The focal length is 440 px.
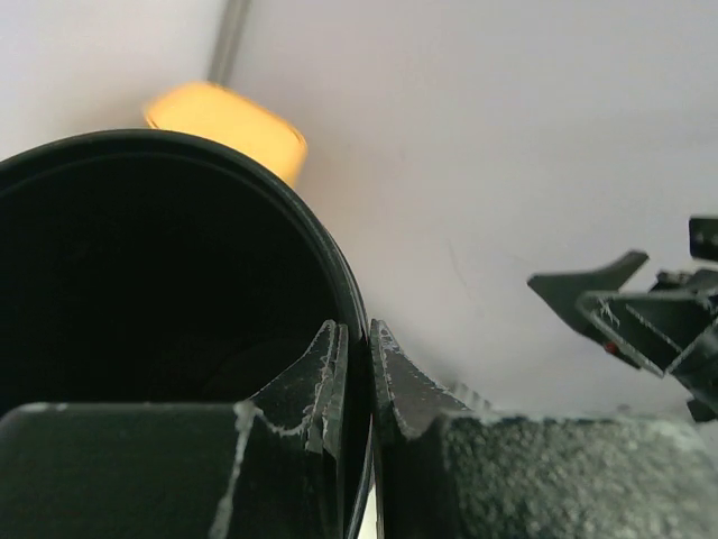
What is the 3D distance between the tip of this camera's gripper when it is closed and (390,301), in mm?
760

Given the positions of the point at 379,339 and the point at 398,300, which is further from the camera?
the point at 398,300

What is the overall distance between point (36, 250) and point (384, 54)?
2.039 feet

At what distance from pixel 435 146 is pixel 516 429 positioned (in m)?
0.73

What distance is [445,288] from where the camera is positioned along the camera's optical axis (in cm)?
83.7

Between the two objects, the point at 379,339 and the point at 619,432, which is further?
the point at 379,339

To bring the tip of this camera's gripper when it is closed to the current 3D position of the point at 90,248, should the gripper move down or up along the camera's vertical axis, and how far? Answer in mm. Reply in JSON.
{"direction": "up", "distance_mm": 29}

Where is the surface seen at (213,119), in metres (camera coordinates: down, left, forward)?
(-0.220, 0.208, 0.626)

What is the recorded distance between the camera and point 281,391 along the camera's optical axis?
8.5 centimetres

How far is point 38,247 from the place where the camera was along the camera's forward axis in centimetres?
18.3

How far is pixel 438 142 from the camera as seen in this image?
0.71m

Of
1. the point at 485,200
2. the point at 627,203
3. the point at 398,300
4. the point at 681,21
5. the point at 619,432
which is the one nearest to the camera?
the point at 619,432

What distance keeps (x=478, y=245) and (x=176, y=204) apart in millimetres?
646

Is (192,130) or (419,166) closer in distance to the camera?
(192,130)

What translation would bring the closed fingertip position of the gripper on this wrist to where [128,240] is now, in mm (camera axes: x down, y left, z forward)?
(-33, 104, 47)

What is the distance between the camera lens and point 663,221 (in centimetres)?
62.7

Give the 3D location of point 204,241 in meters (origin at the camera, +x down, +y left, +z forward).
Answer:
(-0.015, 0.071, 0.203)

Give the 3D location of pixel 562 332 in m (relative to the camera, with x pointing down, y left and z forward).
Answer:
(0.105, -0.361, 0.779)

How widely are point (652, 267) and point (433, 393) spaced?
72.4 centimetres

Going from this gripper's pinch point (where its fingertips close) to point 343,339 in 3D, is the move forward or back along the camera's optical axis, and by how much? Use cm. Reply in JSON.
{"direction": "back", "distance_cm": 2.5}

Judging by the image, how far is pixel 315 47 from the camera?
71.9cm

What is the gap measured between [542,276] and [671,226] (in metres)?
0.34

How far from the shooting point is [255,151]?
61.8 centimetres

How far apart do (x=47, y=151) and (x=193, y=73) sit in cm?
68.8

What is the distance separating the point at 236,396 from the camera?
21.8 centimetres

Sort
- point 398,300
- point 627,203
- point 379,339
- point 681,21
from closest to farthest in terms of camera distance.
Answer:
point 379,339 < point 681,21 < point 627,203 < point 398,300

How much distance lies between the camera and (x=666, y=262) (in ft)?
2.14
